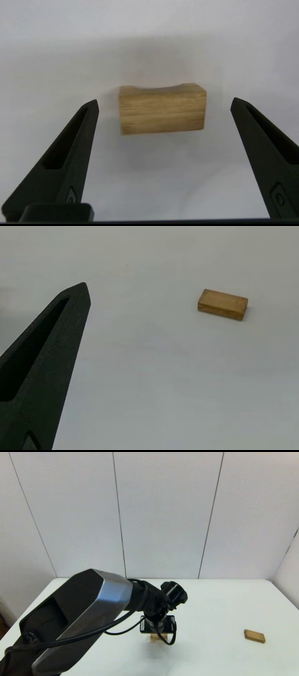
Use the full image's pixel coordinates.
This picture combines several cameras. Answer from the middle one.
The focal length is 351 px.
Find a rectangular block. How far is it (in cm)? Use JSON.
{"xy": [223, 304], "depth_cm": 42.7}
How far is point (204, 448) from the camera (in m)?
0.30
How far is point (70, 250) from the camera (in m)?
0.55
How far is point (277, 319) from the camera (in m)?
0.43
